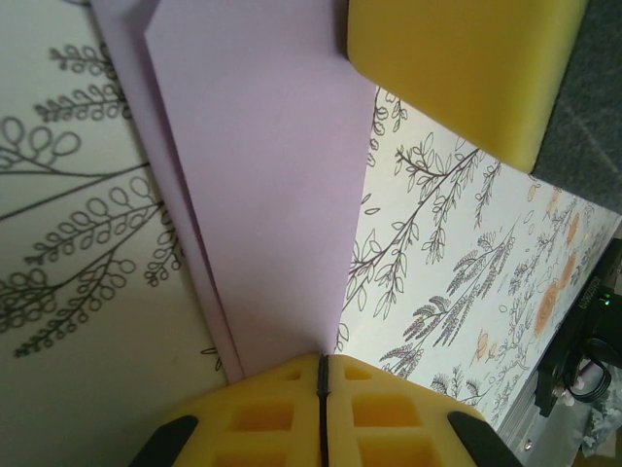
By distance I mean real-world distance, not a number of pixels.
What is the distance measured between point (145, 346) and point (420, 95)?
6.1 centimetres

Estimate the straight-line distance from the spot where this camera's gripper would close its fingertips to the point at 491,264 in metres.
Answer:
0.10

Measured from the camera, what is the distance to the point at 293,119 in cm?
7.0

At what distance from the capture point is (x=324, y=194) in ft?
0.27

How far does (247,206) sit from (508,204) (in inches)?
5.13

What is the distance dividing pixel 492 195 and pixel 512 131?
98mm

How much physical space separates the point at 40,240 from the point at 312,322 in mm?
57

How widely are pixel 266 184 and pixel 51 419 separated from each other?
0.161 feet

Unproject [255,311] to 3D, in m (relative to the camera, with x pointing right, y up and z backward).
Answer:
(-0.012, -0.015, -0.075)

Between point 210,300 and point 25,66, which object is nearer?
point 25,66

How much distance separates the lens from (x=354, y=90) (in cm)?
7.9

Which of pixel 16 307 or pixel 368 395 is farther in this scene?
pixel 368 395

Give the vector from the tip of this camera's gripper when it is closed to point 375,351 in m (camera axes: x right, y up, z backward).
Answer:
(0.017, -0.001, -0.020)

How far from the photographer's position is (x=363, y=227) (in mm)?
94

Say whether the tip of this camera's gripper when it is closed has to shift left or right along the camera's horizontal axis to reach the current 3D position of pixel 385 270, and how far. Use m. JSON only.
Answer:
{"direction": "right", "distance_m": 0.018}

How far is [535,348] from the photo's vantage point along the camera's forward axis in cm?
26.4

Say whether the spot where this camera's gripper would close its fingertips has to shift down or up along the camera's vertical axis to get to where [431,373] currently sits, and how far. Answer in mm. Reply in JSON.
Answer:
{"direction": "down", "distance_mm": 20}

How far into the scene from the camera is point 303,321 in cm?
8.6

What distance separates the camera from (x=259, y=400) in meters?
0.07

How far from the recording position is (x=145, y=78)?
0.05 metres

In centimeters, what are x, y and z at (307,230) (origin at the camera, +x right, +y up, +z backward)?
(-0.1, 0.1, -8.0)

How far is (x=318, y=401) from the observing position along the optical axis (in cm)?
6.9

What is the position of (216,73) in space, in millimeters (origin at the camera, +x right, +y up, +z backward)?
(-15, 24, -57)
